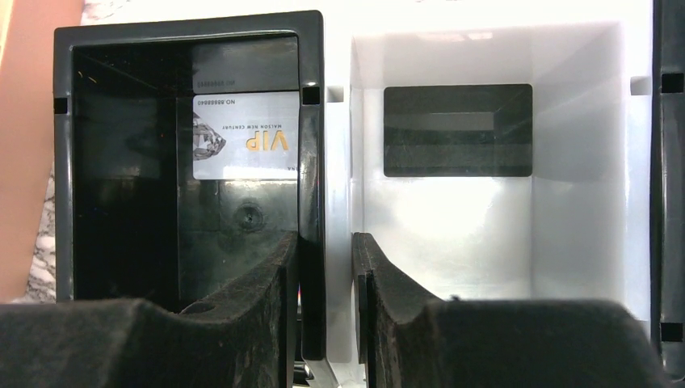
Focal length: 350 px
What's the depth to the spot at (134, 89)?
Options: 55.0 centimetres | 31.6 centimetres | 18.2 centimetres | 10.5 centimetres
18.2 centimetres
Tell me the distance between the white VIP card at (245, 133) and the black card at (458, 130).
Options: 6.9 centimetres | 12.9 centimetres
12.9 centimetres
How far off is the spot at (35, 67) from the black tray at (65, 162)?
Options: 3.4 centimetres | 1.8 centimetres | 6.3 centimetres | 11.8 centimetres
11.8 centimetres
Is the white tray at (582, 121) nearer to the point the photo was taken from than the black card at (458, 130)?
Options: No | Yes
Yes
